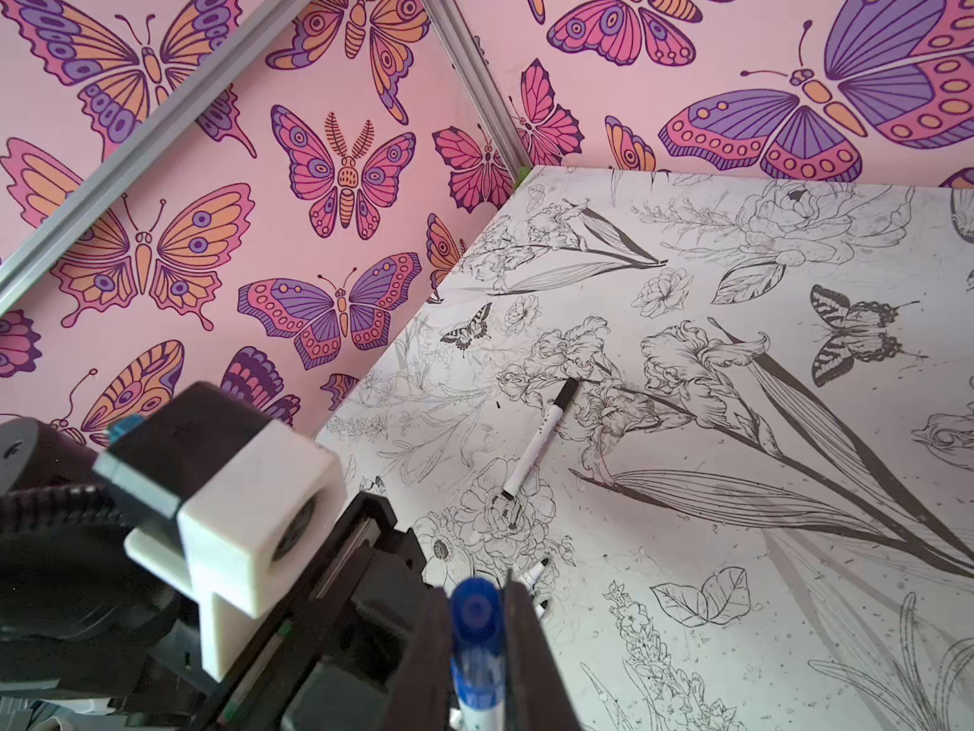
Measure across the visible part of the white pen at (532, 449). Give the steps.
Physical size ≈ 13.8 cm
Edge pixels: (505, 497), (574, 378)
Size in pixels = √((574 - 505)² + (497 - 378)²) = 138 px
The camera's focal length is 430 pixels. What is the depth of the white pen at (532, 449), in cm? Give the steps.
Distance = focal length · physical size / size in pixels = 430 · 13.8 / 138 = 43.0 cm
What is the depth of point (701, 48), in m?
0.437
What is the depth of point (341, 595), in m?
0.149
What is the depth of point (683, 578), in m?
0.319
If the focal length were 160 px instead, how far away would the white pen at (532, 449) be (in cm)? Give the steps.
Distance = focal length · physical size / size in pixels = 160 · 13.8 / 138 = 16.0 cm
